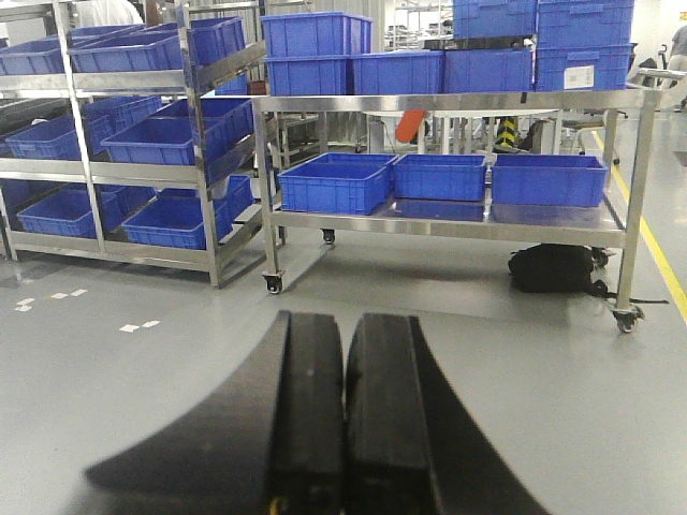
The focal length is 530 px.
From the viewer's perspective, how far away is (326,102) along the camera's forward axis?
78.79 inches

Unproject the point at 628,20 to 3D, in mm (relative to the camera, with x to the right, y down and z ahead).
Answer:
(964, -707, 1782)

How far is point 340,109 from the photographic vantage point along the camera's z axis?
198.3cm

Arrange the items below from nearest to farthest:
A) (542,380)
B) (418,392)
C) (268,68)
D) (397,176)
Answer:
1. (418,392)
2. (542,380)
3. (268,68)
4. (397,176)

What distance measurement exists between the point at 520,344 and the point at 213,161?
1.442m

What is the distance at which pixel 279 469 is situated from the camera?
0.227 feet

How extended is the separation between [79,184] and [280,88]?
4.745 feet

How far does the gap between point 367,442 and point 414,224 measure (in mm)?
1998

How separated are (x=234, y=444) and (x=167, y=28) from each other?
2.654 meters

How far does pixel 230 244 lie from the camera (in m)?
2.445

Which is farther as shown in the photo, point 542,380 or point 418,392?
point 542,380

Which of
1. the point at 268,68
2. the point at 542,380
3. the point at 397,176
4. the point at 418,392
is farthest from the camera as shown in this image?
the point at 397,176

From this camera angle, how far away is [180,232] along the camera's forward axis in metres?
2.340

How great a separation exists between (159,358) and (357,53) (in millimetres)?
1399

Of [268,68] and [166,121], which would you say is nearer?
[268,68]

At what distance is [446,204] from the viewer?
2.249 meters

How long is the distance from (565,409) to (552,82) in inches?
44.28

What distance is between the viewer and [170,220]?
2.629m

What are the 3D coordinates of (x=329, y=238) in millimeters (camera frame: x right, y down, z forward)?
(-43, 27, 2871)

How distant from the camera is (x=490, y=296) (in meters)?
2.200

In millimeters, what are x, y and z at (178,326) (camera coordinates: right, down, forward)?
(-613, 360, 2056)

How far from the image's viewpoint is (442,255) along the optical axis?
2640 mm
